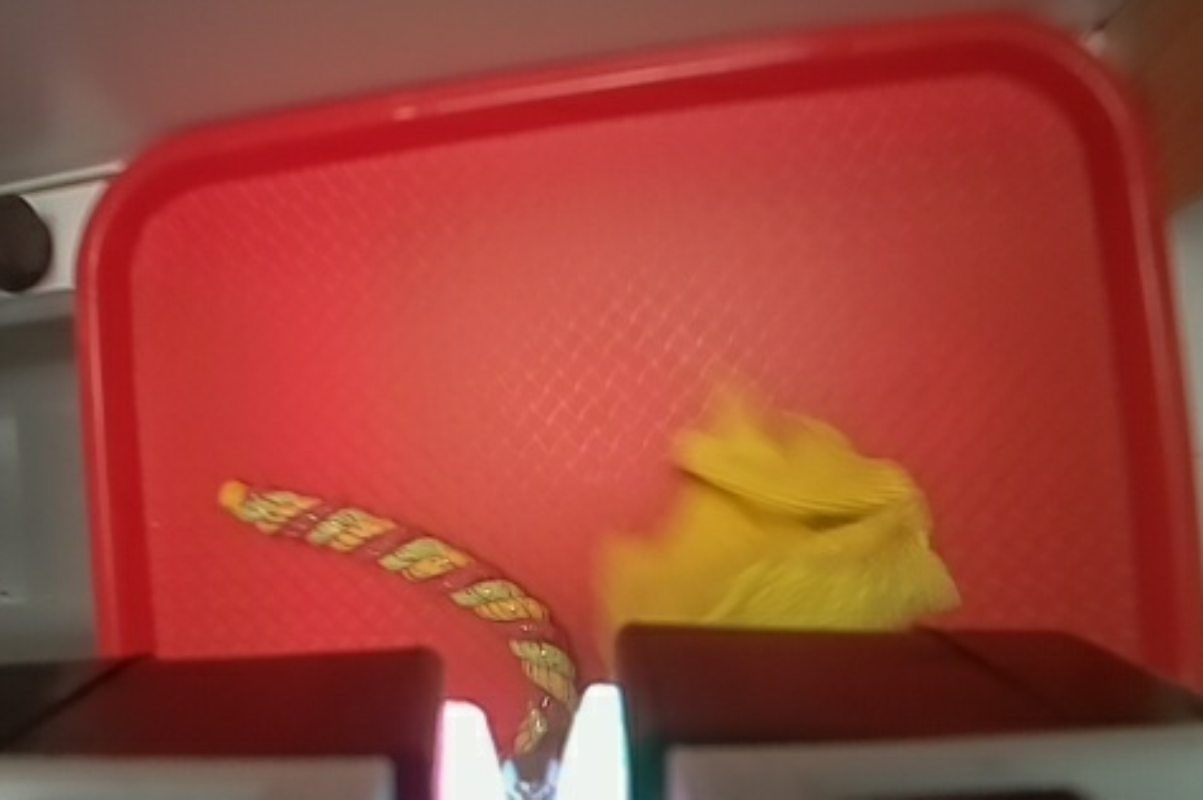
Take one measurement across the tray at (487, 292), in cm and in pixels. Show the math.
Real size ≈ 39.3 cm
Opposite edges: (91, 500), (1175, 349)
Apparent size = sqrt((1175 - 91)^2 + (500 - 349)^2) = 1094 px
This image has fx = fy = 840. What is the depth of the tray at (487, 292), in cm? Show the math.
Distance = focal length * real size / apparent size = 840 * 39.3 / 1094 = 30.2 cm
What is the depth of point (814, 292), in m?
0.297
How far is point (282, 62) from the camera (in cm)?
29.6
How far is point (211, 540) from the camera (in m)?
0.328
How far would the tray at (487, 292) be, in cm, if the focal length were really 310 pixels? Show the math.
Distance = focal length * real size / apparent size = 310 * 39.3 / 1094 = 11.1 cm
